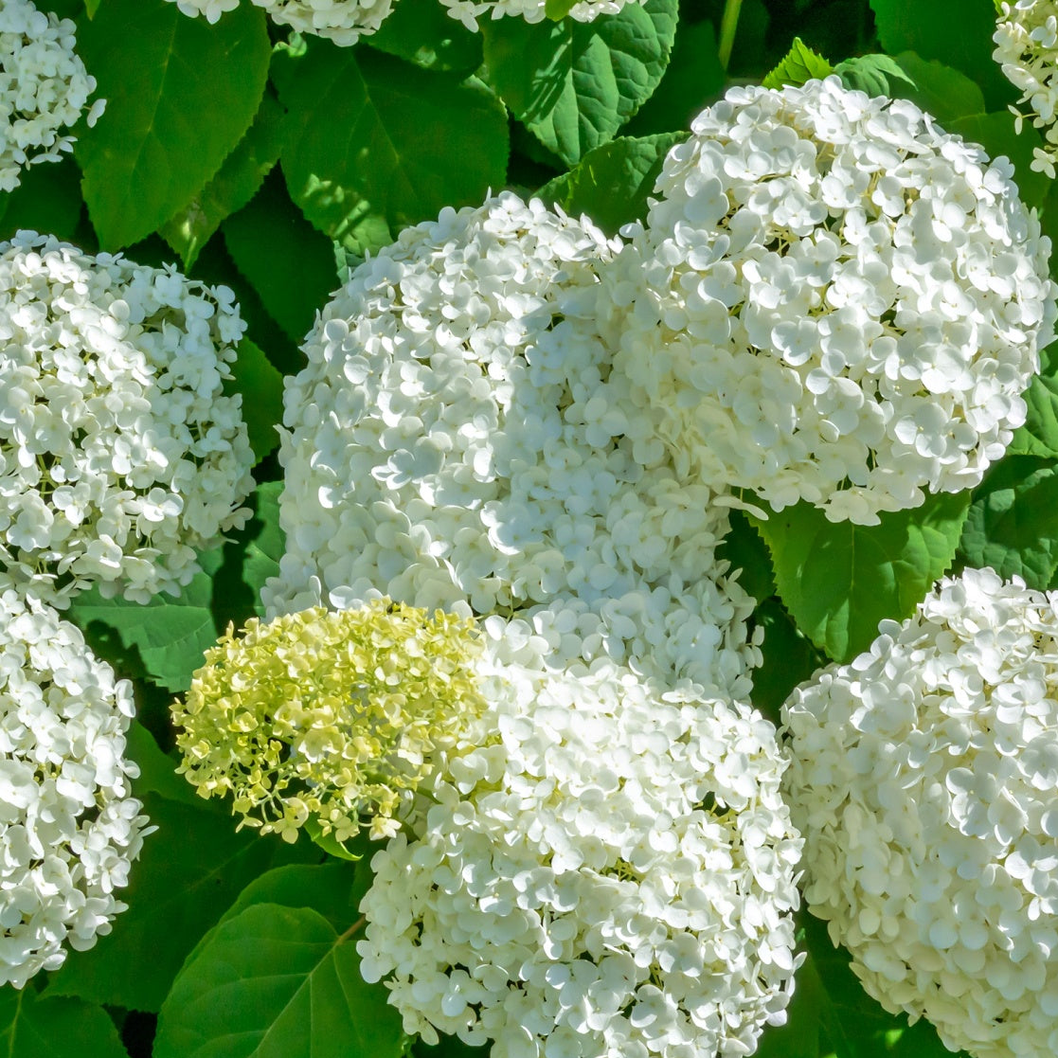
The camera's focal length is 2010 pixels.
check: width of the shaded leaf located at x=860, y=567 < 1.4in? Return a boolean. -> False
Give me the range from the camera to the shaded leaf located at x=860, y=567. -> 35.0in.
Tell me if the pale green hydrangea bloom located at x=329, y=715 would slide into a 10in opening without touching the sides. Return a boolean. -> True
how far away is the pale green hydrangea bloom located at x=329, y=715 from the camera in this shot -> 30.1in.
